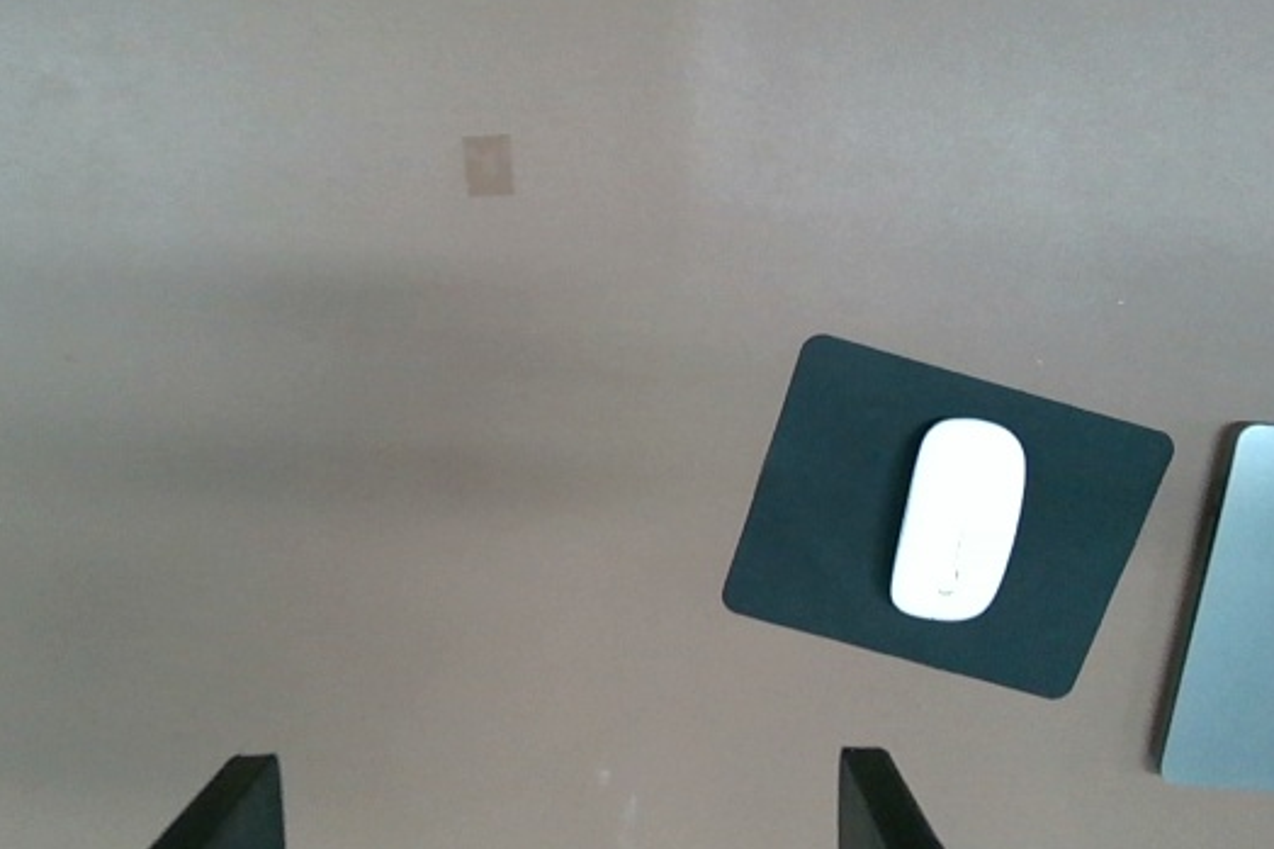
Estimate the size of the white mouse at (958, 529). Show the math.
Actual size ≈ 11.0 cm
Endpoints: (941, 619), (981, 418)
Apparent size = √((981 − 941)² + (619 − 418)²) = 205 px
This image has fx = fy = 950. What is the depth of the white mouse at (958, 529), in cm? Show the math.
Depth = focal length × actual size / apparent size = 950 × 11.0 / 205 = 51.0 cm
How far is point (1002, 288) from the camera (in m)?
0.483
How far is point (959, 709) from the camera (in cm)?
53.5
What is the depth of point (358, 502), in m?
0.519
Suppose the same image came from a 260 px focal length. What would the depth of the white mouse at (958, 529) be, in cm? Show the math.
Depth = focal length × actual size / apparent size = 260 × 11.0 / 205 = 14.0 cm
